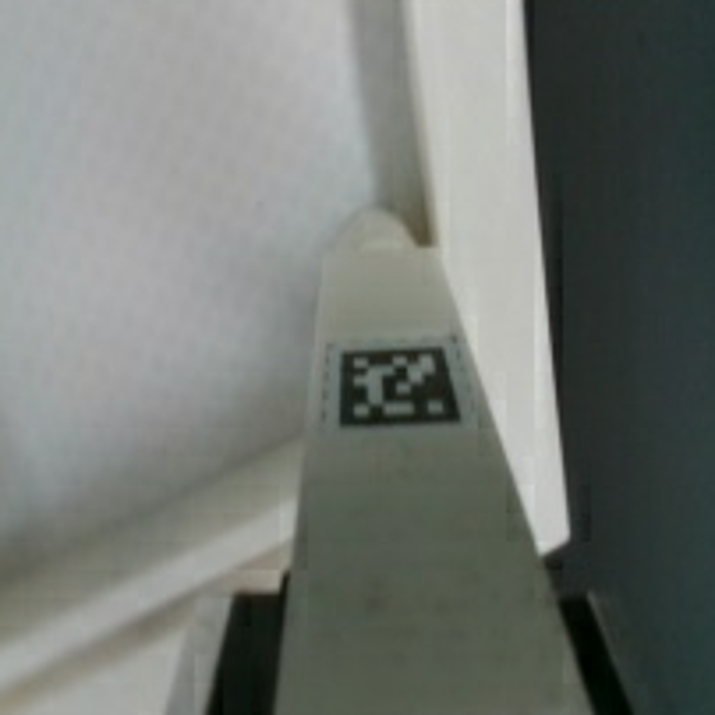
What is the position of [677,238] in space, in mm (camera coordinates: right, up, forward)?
(107, 22, 184)

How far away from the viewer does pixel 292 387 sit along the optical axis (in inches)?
7.37

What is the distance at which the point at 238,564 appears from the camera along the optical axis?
0.17 m

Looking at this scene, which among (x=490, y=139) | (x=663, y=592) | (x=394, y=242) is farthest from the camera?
(x=663, y=592)

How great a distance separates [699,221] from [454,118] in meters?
0.10

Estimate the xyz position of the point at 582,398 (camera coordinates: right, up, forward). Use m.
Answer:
(0.078, -0.008, 0.193)

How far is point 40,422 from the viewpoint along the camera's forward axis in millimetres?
185

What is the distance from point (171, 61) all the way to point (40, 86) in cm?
3.8

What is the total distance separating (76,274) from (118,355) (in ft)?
0.06

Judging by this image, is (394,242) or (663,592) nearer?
(394,242)

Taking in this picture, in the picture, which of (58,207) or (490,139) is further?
(58,207)

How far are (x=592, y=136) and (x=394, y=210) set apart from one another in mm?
65

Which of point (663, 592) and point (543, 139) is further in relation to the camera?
point (663, 592)

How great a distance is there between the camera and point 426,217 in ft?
0.58

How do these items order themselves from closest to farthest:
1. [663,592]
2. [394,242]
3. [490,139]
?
[490,139] → [394,242] → [663,592]

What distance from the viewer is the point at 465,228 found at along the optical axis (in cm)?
15.2

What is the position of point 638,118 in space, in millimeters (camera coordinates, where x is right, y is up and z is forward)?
(90, 43, 177)

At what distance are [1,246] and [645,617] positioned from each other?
0.23 meters

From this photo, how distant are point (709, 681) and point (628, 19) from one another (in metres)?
0.15

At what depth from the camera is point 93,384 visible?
183 mm

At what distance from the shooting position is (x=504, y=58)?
0.472 feet

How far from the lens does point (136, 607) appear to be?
17.1 centimetres

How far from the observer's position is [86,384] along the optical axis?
0.601 feet
